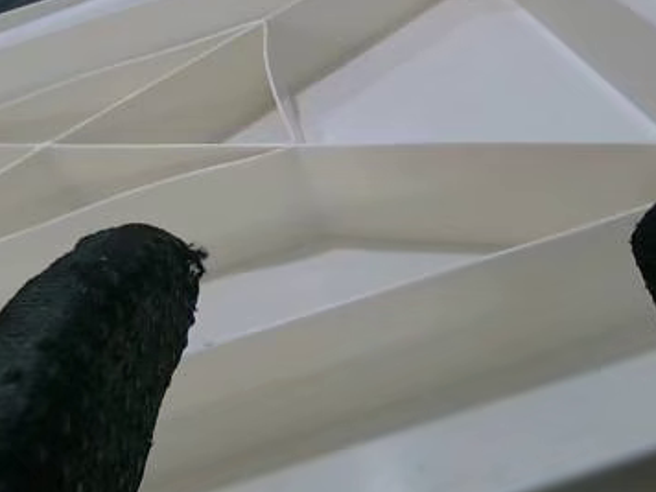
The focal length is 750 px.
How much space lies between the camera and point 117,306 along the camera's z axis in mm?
80

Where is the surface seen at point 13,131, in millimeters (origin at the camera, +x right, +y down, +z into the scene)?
(-131, -48, 321)

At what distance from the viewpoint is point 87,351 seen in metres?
0.07

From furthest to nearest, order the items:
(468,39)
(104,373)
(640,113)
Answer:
(468,39)
(640,113)
(104,373)

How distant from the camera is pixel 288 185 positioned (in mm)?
208

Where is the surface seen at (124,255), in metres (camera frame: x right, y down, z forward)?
(-0.023, 0.001, 0.087)

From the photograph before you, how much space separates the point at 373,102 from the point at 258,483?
163 mm

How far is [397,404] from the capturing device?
15.6 centimetres

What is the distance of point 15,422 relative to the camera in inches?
2.56

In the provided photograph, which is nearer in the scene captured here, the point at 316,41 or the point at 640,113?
the point at 640,113

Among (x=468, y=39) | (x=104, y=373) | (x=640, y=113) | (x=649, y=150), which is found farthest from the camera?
(x=468, y=39)

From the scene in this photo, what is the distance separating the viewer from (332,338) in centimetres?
15.0

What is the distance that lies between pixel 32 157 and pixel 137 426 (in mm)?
175

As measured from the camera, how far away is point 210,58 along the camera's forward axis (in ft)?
0.93

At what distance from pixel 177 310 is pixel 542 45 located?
222 mm

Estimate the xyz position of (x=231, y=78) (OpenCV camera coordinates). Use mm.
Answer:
(-37, -64, 289)

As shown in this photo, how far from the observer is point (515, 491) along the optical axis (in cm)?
12.3

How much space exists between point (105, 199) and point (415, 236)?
0.09 meters

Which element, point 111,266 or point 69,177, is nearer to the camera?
point 111,266

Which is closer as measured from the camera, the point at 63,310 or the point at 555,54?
the point at 63,310

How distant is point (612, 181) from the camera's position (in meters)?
0.16
